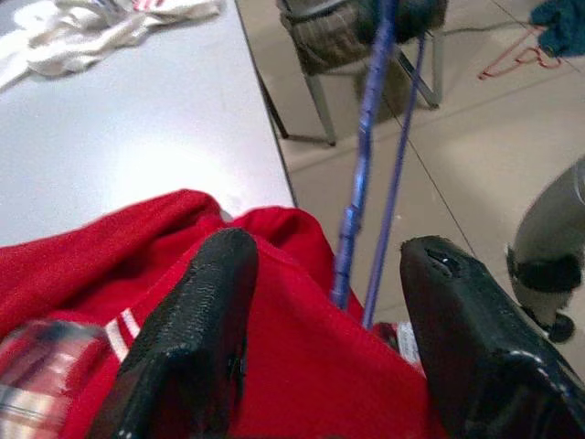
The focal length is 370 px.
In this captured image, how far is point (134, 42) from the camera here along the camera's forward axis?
53.0 centimetres

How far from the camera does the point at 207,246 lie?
0.085m

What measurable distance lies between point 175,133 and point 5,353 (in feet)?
0.862

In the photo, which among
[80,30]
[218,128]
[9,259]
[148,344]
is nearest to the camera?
[148,344]

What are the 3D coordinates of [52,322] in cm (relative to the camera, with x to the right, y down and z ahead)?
(-12.6, 5.2, 18.9)

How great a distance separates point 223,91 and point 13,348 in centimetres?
30.8

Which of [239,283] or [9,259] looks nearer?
[239,283]

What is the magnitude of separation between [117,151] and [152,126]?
0.047m

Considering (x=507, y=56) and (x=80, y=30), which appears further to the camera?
(x=507, y=56)

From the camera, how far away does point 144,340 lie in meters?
0.061

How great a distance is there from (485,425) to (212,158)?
0.325 meters

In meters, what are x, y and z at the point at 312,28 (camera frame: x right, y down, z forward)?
(0.038, -0.473, 0.897)

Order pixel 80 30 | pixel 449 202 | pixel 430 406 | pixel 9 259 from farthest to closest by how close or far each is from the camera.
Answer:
pixel 449 202 → pixel 80 30 → pixel 9 259 → pixel 430 406

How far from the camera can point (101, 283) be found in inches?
8.66

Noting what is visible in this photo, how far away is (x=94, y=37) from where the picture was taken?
1.799 ft

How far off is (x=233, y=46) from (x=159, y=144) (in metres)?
0.160

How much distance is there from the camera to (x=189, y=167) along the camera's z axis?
1.167 feet

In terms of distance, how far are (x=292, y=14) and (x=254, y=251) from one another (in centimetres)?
94.0

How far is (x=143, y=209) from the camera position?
0.829 feet

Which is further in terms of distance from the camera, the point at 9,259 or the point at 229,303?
the point at 9,259

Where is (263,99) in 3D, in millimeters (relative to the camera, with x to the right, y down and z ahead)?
(-33, -124, 373)

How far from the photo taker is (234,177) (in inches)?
12.91

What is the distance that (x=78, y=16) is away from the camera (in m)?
0.556
